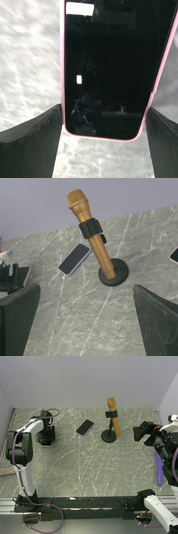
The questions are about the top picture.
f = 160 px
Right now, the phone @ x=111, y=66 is 5cm from the gripper tips.
